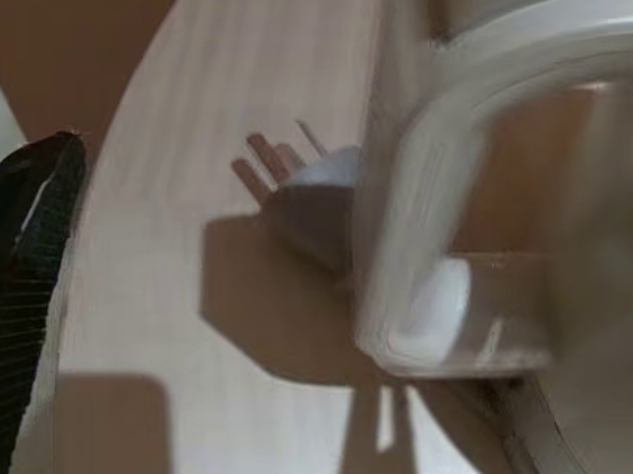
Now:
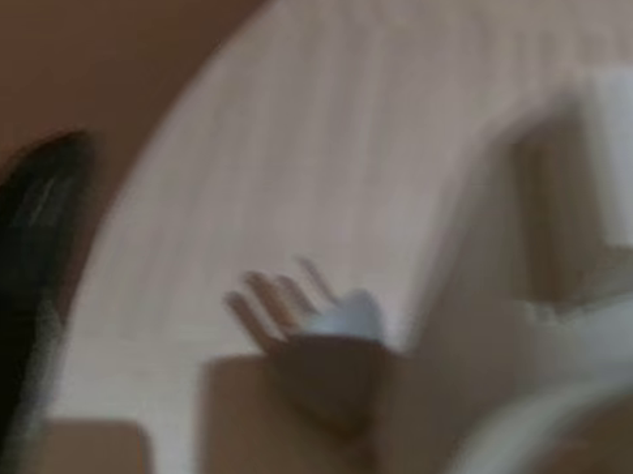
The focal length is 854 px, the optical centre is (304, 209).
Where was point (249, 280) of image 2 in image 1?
[250, 140]
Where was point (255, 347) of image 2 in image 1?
[255, 204]
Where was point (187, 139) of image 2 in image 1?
[188, 24]
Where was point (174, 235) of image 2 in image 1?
[179, 111]
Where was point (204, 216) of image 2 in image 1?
[206, 93]
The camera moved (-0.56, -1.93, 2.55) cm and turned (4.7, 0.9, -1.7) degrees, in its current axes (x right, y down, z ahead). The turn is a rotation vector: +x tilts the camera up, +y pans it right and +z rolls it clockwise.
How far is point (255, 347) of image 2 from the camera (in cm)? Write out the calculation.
Same point in image 1: (255, 204)
Lens distortion: small
Corrected for the turn = (255, 204) rotated by (-4.7, -0.9, 1.7) degrees = (240, 273)
Disparity in y = 273 - 347 = -74 px
Pixels from centre = 273 - 209 = 64 px
Depth = (focal length * move down - pixels from centre * move ahead) / disparity = (854 * (-1.93) - 64 * 2.55) / (-74) = (-1648.22 - 163.2) / (-74) = -1811.42 / (-74) = 24.5 cm
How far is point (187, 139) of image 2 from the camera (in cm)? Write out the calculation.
Same point in image 1: (188, 24)
Lens distortion: small
Corrected for the turn = (188, 24) rotated by (-4.7, -0.9, 1.7) degrees = (181, 92)
Disparity in y = 92 - 139 = -47 px
Pixels from centre = 92 - 209 = -117 px
Depth = (focal length * move down - pixels from centre * move ahead) / disparity = (854 * (-1.93) - (-117) * 2.55) / (-47) = (-1648.22 - (-298.35)) / (-47) = -1349.87 / (-47) = 28.7 cm
